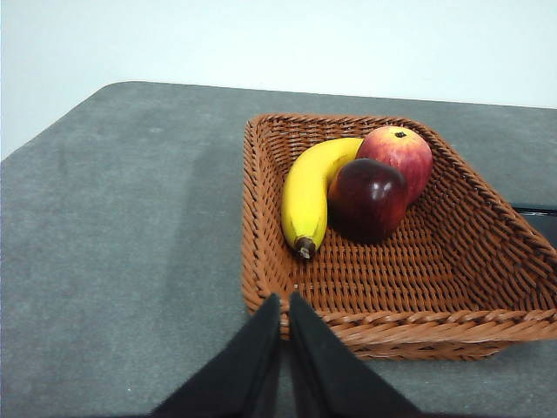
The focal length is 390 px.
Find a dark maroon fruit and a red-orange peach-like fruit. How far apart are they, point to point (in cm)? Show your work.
Dark maroon fruit: at (366, 198), depth: about 30.0 cm
Red-orange peach-like fruit: at (399, 154), depth: about 33.6 cm
Offset across the image: about 5.2 cm
Depth offset = 33.6 - 30.0 = 3.6 cm
Distance = sqrt(offset across the image^2 + depth offset^2) = sqrt(5.2^2 + 3.6^2) = 6.3 cm
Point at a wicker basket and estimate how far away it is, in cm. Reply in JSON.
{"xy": [382, 332], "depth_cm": 18.9}
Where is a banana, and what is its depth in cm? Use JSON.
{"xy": [308, 193], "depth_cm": 31.1}
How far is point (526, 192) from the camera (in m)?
0.447
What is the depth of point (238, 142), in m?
0.511
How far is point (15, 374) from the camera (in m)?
0.221
